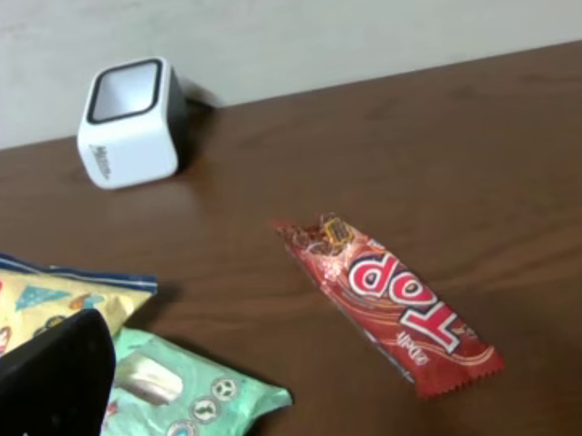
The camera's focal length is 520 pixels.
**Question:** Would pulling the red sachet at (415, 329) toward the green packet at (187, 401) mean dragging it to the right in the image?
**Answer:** no

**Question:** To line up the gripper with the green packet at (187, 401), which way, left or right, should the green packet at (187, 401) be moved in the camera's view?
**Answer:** right

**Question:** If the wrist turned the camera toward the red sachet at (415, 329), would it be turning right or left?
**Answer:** right

